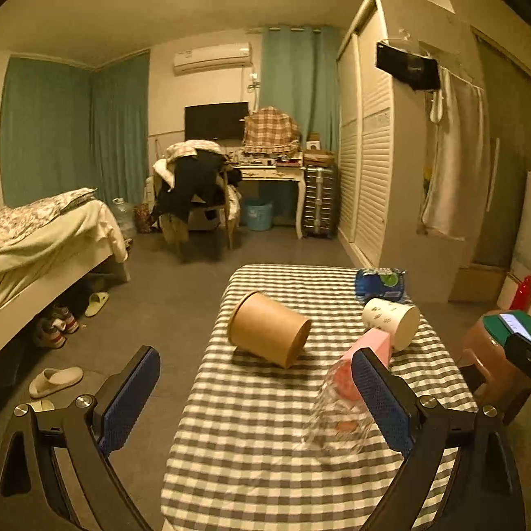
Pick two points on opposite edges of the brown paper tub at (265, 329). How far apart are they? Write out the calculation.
True span ≈ 7.1 cm
Edges: (254, 353), (281, 304)
Apparent span = √((281 − 254)² + (353 − 304)²) = 56 px
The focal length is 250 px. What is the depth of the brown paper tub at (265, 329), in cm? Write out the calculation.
Distance = focal length × true span ÷ apparent span = 250 × 7.1 ÷ 56 = 31.7 cm
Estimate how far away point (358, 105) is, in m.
1.508
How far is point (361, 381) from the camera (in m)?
0.095
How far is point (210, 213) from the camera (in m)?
2.342
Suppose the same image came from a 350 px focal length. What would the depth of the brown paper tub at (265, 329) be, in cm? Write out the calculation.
Distance = focal length × true span ÷ apparent span = 350 × 7.1 ÷ 56 = 44.4 cm
